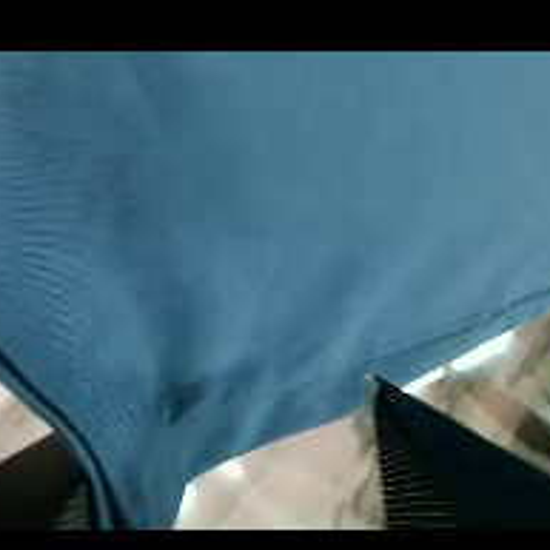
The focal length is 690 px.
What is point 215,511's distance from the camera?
23.4cm

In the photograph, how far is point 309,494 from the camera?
262mm

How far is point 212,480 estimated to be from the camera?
8.98 inches

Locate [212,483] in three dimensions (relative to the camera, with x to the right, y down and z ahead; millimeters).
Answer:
(-21, 70, 228)

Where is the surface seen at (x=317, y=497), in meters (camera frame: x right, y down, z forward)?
(0.017, 0.087, 0.266)

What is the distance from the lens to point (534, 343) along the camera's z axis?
33.5cm

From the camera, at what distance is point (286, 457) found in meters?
0.247

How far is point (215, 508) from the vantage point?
234 mm

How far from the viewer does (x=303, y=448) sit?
0.251 meters

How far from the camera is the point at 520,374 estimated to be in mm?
339

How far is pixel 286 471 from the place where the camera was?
0.249 metres
